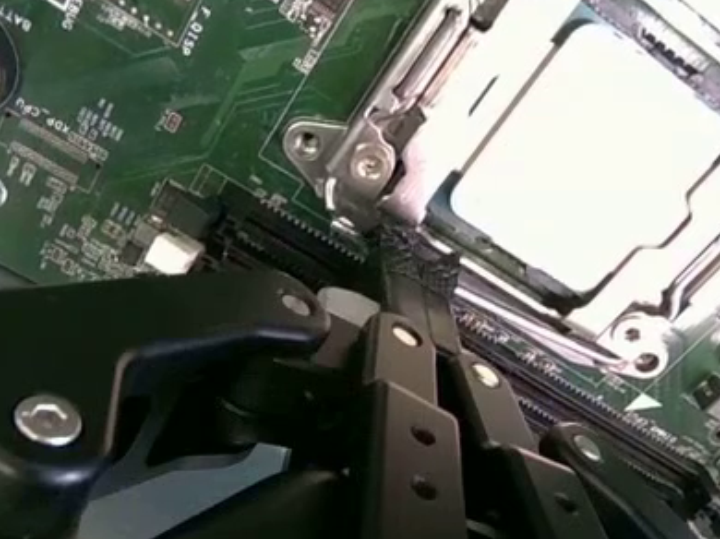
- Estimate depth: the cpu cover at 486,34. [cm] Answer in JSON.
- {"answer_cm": 13.5}
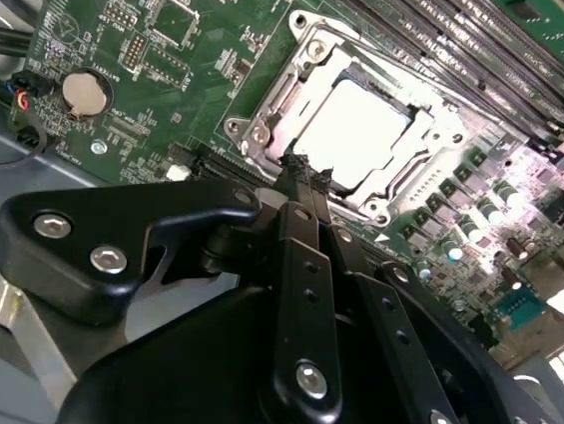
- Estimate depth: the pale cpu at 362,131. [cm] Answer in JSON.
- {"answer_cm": 18.5}
